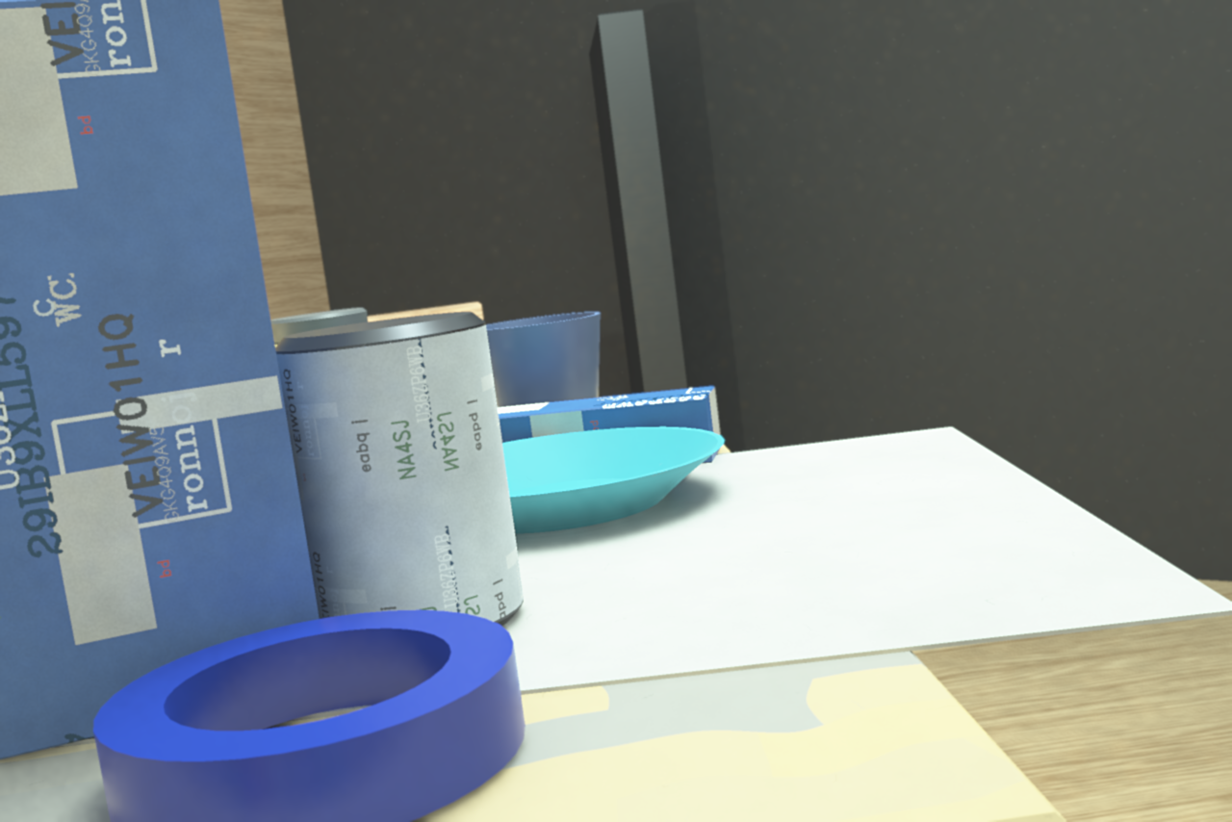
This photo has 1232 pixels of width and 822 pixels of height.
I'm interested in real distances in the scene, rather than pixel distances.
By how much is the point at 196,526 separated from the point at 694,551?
0.21 metres

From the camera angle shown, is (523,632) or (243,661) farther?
(523,632)

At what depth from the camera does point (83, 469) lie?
37.6cm

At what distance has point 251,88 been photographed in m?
4.20

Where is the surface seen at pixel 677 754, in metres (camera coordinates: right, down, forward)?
(0.016, 0.087, 0.322)

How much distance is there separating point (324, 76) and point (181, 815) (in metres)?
4.24

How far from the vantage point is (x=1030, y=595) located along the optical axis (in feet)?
1.34

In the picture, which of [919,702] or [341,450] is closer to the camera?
[919,702]

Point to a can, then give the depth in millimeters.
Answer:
[401, 467], 416 millimeters

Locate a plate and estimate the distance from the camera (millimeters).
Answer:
(599, 466), 686 millimeters

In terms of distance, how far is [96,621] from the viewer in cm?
38.1

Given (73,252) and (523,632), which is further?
(523,632)

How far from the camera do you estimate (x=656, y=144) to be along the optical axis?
2975mm

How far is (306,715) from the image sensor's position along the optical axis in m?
0.38

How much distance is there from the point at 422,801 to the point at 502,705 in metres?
0.04

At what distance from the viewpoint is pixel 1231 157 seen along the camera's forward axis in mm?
2711

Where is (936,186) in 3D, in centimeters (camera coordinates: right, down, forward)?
(78.3, -55.0, 309.9)

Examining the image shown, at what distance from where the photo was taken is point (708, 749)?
0.32 meters

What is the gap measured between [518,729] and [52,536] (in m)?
0.15
